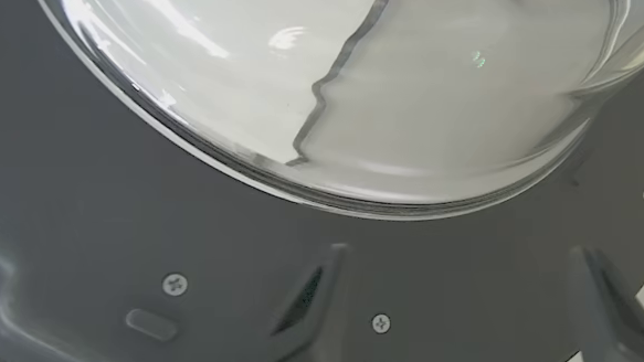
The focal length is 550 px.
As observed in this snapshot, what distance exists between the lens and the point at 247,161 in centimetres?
20.7

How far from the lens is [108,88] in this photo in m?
0.205

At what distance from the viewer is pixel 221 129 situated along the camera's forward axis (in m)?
0.204

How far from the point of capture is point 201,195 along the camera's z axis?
0.204 m

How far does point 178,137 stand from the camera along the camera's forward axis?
0.206m

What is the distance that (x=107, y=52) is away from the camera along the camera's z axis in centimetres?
20.3
